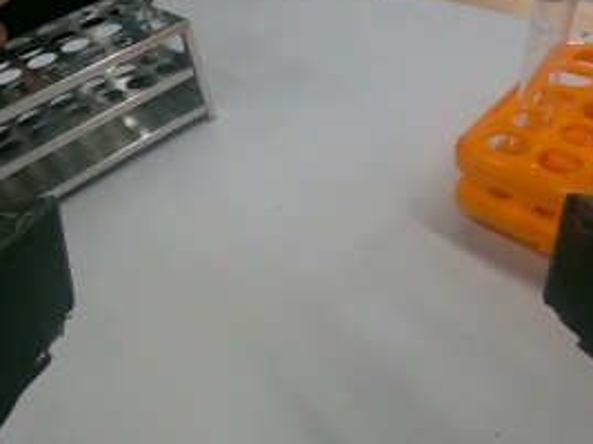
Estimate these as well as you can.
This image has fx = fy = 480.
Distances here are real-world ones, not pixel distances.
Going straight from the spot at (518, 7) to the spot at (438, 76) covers 17.7 centimeters.
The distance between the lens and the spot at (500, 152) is 22.2 centimeters.
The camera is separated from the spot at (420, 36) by 40.3 centimeters.
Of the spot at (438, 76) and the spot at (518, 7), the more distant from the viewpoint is the spot at (518, 7).
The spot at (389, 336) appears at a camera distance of 21.6 centimeters.
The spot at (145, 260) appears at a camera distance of 26.1 centimeters.
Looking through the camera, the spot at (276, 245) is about 26.0 centimeters away.
